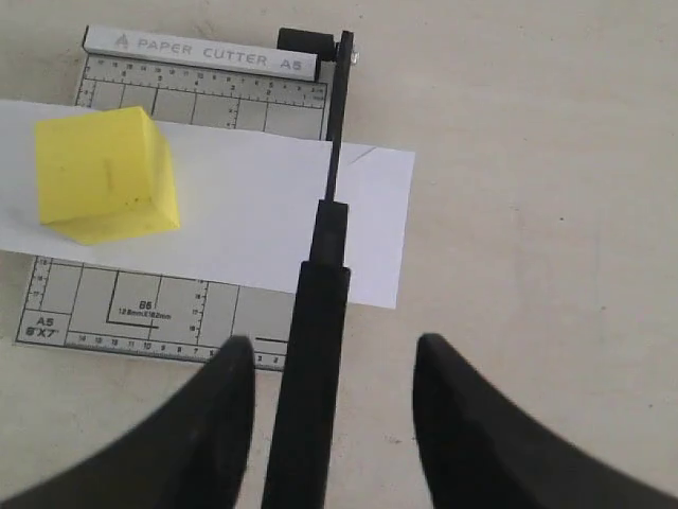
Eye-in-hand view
Centering the tool tip on the paper located at (250, 188) calls for a sideways translation of 5.5 cm to the left.
The end effector points straight at the yellow cube located at (104, 163) after shifting 12.6 cm to the left and 0.6 cm up.
The yellow cube located at (104, 163) is at a depth of 28.9 cm.
The fingertips would come level with the paper located at (250, 188) after a forward move of 23.7 cm.
